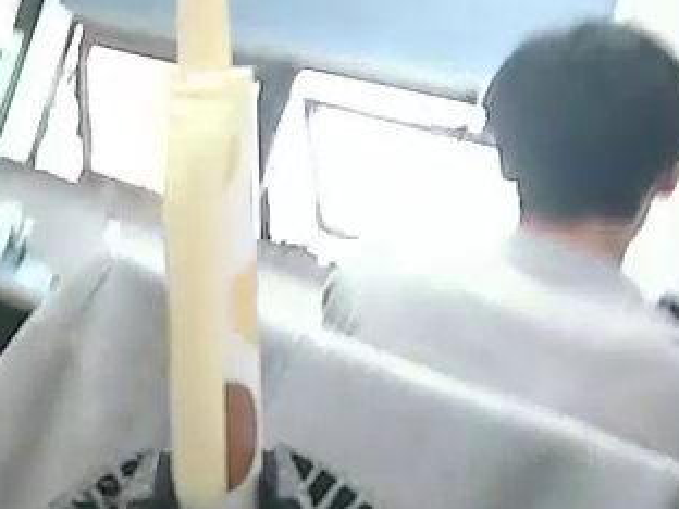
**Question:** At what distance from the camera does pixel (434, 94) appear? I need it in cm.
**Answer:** Around 232.4 cm.

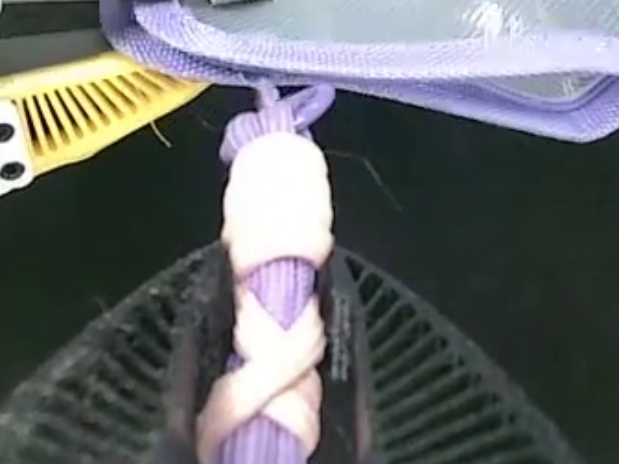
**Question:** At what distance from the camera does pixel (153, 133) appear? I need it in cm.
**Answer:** Around 30.1 cm.

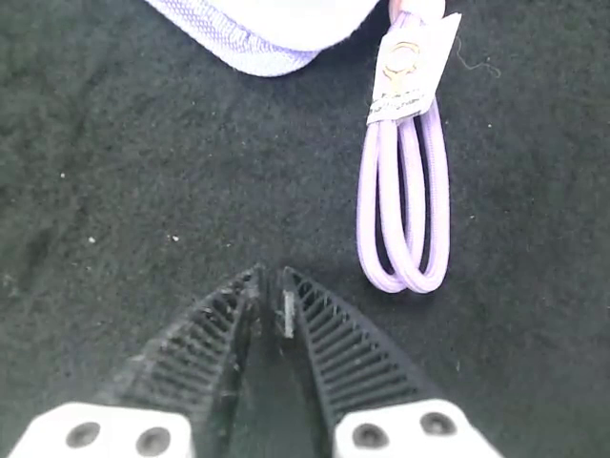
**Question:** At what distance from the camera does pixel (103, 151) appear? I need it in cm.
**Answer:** Around 14.3 cm.

